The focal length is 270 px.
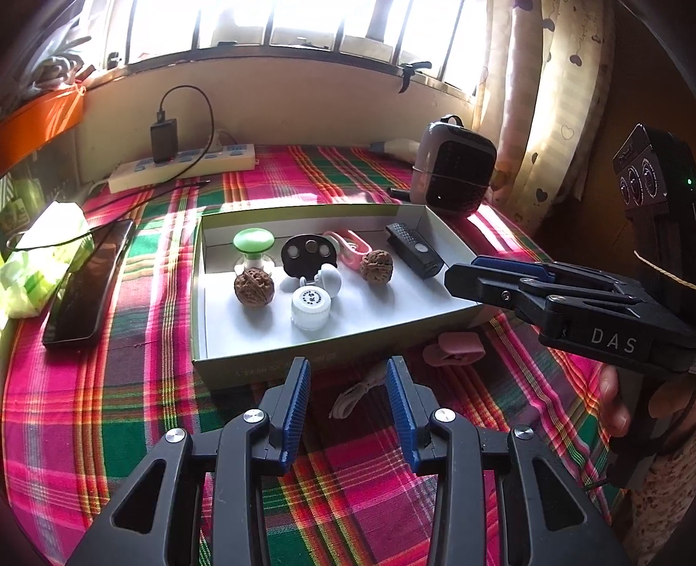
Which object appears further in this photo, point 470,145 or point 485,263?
point 470,145

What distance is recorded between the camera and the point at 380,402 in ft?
0.522

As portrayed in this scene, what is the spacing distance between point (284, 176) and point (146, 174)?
224 millimetres

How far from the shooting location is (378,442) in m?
0.141

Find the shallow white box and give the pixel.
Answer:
(204, 314)

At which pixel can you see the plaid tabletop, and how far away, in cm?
(130,392), 12.3 cm

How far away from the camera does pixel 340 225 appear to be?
26.8 cm

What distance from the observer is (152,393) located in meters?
0.129

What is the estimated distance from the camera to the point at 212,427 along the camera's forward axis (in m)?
0.127

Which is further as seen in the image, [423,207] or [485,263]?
[423,207]

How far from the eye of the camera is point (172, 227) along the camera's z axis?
0.784ft

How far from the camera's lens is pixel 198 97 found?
0.330 metres

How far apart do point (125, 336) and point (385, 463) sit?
198 mm

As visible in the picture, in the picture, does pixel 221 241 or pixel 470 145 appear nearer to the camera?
pixel 221 241

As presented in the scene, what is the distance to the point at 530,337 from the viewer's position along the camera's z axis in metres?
0.227

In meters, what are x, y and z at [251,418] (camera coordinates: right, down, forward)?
(-0.031, 0.039, 0.075)

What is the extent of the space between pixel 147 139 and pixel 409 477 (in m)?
0.609

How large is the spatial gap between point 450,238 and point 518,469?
245 mm

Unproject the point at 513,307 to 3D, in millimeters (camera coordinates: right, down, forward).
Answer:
(80, 5, 111)
